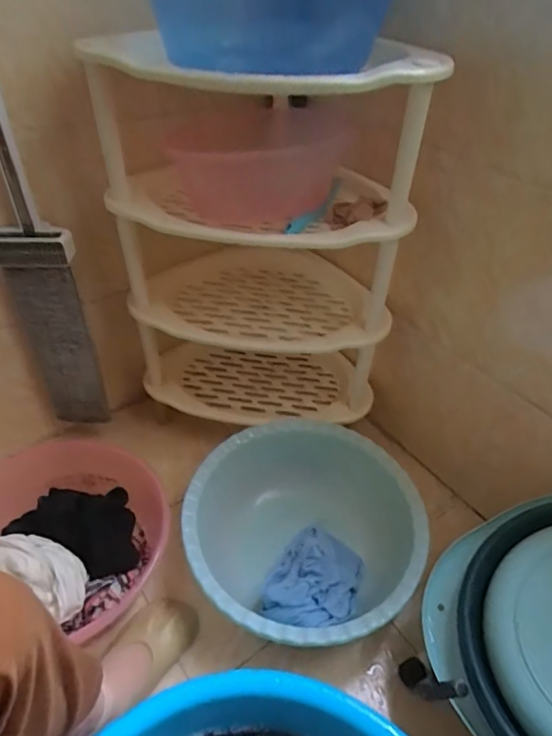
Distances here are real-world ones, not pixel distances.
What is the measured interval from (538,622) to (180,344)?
78.3cm

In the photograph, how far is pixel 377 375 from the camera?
101.0 centimetres

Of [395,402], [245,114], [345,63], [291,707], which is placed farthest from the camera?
[395,402]

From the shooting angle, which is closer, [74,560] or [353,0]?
[353,0]

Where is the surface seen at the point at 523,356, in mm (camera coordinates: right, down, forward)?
(376, -17, 735)

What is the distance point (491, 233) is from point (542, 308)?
0.132 metres

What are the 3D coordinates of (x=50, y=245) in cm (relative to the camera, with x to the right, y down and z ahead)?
(-33.4, -18.1, 71.9)

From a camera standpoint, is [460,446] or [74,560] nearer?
[74,560]

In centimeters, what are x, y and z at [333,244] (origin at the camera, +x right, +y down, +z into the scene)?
(7.9, -17.0, 66.5)

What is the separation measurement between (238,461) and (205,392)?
195 millimetres

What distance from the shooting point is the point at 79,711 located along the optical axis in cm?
48.6

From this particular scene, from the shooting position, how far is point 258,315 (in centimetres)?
90.8

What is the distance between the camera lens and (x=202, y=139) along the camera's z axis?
2.997 ft

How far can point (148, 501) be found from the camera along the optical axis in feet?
2.779

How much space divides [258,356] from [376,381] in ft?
0.895

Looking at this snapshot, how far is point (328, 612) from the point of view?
71.1cm

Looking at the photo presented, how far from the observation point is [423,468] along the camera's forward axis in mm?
976

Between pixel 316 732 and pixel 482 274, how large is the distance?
2.167 ft

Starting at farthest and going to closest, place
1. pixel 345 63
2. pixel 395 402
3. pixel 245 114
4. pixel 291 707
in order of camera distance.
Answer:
pixel 395 402 → pixel 245 114 → pixel 345 63 → pixel 291 707

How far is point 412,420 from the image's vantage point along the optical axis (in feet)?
3.149

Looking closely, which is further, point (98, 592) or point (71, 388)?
point (71, 388)

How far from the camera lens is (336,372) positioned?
108.0cm

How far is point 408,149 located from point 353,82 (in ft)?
0.363
